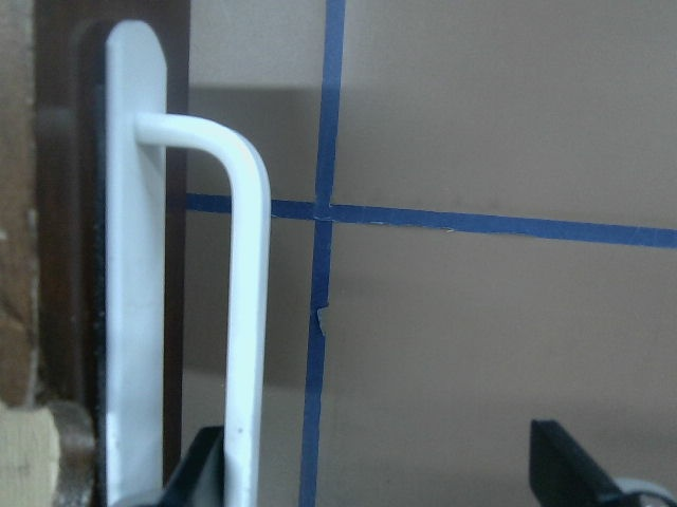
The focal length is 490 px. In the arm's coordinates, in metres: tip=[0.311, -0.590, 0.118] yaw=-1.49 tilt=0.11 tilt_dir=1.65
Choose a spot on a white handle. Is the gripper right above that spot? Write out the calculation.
White handle: at (140, 129)
Spot straight below the gripper: (384, 337)
Gap right in the image ≈ -0.061 m
Gap up in the image ≈ 0.095 m
Image right, in the arm's axes = (cos(yaw), sin(yaw)) = (cos(-1.49), sin(-1.49)) = (0.081, -0.997)
Image up, in the arm's axes = (-sin(yaw), cos(yaw)) = (0.997, 0.081)
Move = gap right × image right + gap up × image up = -0.061 × (0.081, -0.997) + 0.095 × (0.997, 0.081) = (0.090, 0.069) m
Target = tip + move = (0.311, -0.590) + (0.090, 0.069) = (0.401, -0.521) m
Length of the move = √(0.090² + 0.069²) = 0.113 m
Lined up (within 0.02 m)? 0.113 ≥ 0.02, so no
